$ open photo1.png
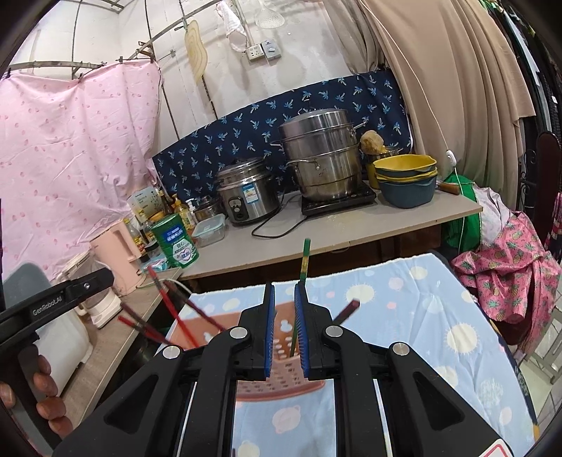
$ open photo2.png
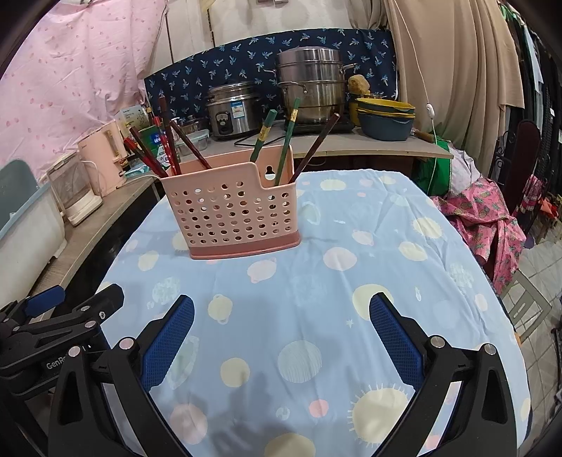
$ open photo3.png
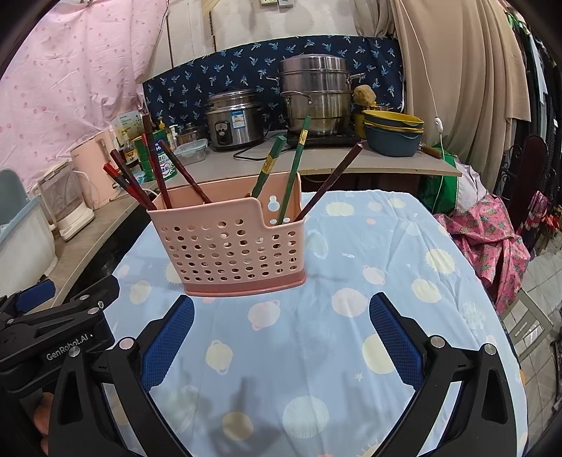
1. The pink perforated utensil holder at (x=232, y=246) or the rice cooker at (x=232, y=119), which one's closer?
the pink perforated utensil holder
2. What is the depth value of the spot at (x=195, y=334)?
approximately 0.247 meters
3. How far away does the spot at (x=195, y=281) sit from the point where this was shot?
approximately 0.287 meters
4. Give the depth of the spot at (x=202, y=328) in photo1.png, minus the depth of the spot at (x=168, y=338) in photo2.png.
0.204 meters
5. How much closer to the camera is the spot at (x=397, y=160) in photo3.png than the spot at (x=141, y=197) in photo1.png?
0.409 meters
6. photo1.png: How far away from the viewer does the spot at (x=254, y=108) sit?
approximately 0.955 meters
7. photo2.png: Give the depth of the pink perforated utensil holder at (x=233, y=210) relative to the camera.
approximately 0.291 meters
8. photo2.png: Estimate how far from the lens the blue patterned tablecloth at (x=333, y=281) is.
approximately 0.277 meters
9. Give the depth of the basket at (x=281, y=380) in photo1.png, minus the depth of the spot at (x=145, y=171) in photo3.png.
-0.407 meters
